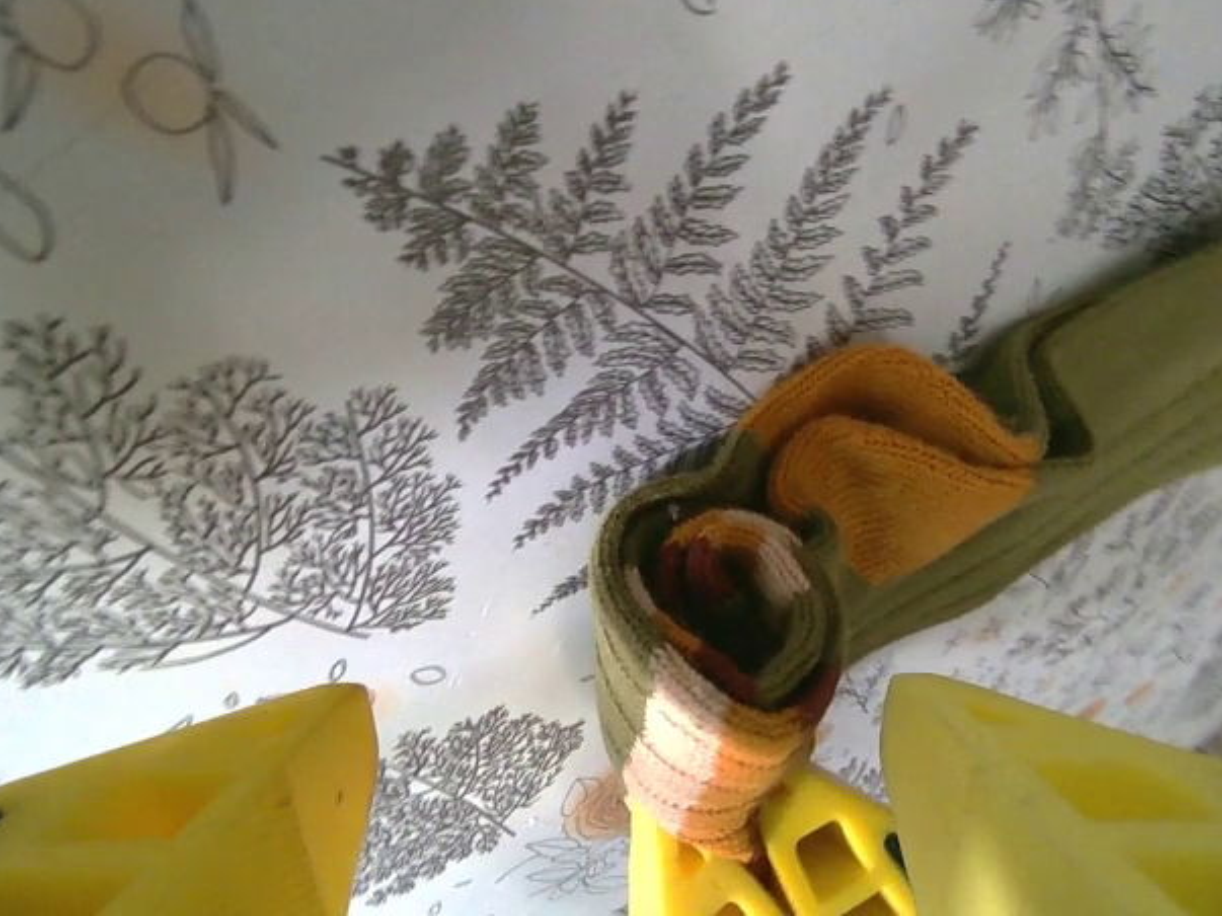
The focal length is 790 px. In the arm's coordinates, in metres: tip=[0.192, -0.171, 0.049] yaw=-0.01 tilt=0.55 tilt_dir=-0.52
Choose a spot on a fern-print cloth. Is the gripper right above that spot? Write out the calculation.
Fern-print cloth: pixel (375, 252)
Going straight down, the gripper lands at: (507, 514)
Error right in the picture ≈ -0.010 m
Error up in the picture ≈ 0.046 m
Picture right, in the arm's axes = (cos(yaw), sin(yaw)) = (cos(-0.01), sin(-0.01)) = (1.000, -0.010)
Picture up, in the arm's axes = (-sin(yaw), cos(yaw)) = (0.010, 1.000)
Move = error right * picture right + error up * picture up = -0.010 * (1.000, -0.010) + 0.046 * (0.010, 1.000) = (-0.010, 0.046) m
Goal = tip + move = (0.192, -0.171) + (-0.010, 0.046) = (0.182, -0.125) m
Distance to move = sqrt((-0.010)^2 + 0.046^2) = 0.047 m
Lined up (within 0.02 m)? 0.047 >= 0.02, so no
